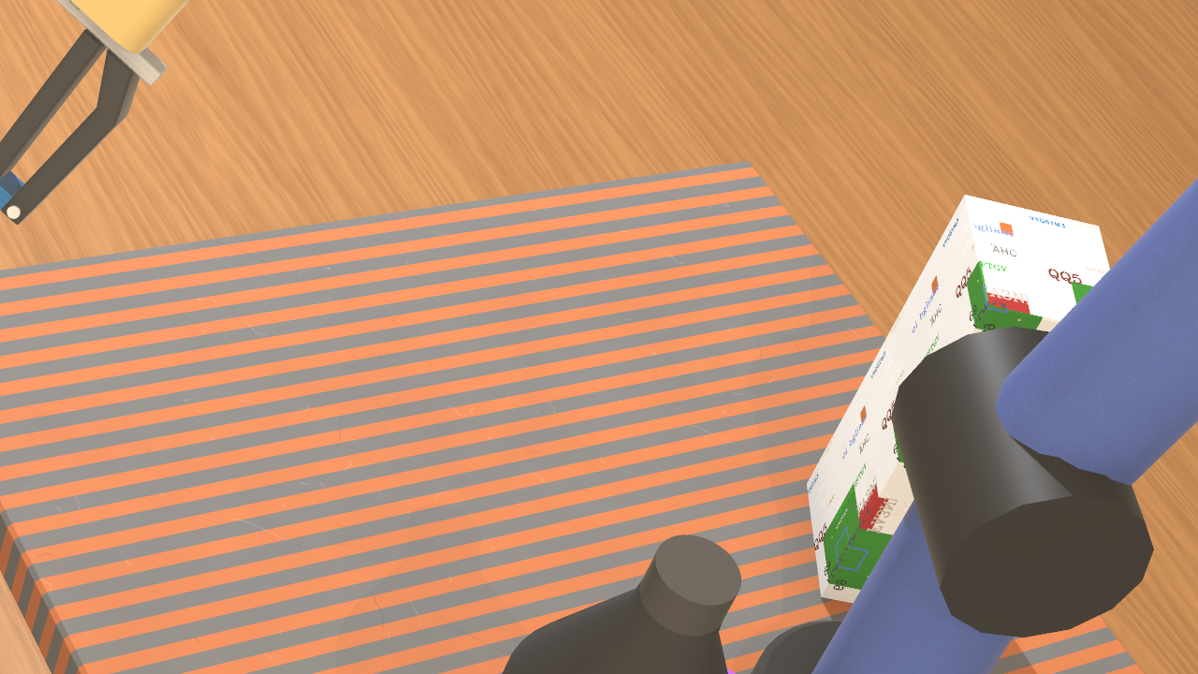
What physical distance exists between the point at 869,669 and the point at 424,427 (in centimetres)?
27.3

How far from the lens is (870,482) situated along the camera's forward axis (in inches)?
51.72

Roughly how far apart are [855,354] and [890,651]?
0.334 m

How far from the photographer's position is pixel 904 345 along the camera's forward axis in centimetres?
130.8

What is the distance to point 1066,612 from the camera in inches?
44.85

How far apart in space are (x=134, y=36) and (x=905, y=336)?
50.3cm

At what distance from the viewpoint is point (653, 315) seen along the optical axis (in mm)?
1463

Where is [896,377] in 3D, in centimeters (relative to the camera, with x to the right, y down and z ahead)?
(14.4, 2.0, 131.0)

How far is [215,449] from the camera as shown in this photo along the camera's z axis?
1290mm

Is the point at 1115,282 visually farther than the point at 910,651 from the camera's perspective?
No

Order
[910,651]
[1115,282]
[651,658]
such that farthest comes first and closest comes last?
[910,651]
[1115,282]
[651,658]

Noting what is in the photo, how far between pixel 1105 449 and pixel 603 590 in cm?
30.4

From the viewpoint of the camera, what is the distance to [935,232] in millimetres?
2857

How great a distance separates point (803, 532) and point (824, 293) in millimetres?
192

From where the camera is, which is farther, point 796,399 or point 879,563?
point 796,399

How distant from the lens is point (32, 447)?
1.254 m

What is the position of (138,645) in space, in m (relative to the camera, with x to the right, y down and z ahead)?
(-0.203, 0.136, 1.191)

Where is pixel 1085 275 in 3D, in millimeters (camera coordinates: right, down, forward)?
(226, -28, 1255)

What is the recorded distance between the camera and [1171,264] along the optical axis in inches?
41.50

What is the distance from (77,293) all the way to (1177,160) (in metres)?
2.005

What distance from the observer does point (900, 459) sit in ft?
4.206

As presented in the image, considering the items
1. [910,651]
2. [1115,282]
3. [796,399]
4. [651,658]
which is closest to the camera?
[651,658]
